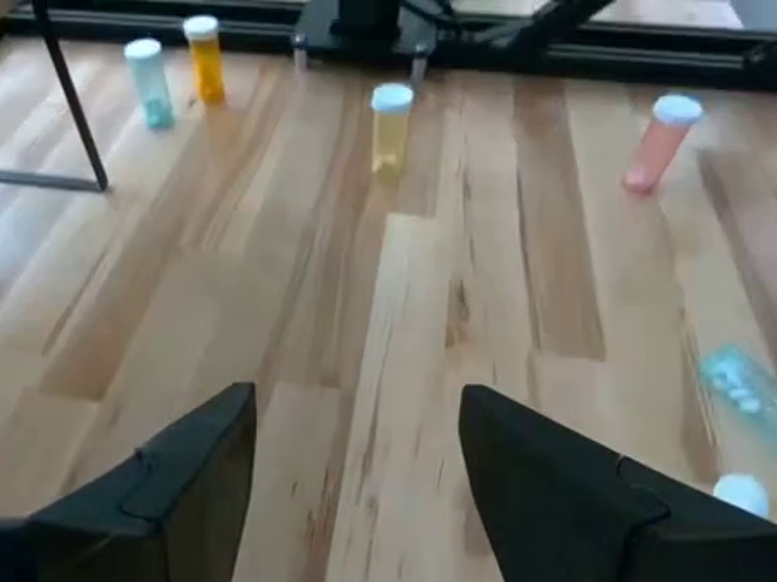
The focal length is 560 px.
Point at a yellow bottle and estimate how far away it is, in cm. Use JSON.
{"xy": [391, 97], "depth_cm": 36.1}
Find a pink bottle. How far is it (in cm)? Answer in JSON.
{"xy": [679, 111], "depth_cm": 34.6}
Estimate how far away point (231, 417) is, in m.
0.087
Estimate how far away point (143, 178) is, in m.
0.411
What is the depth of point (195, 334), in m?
0.320
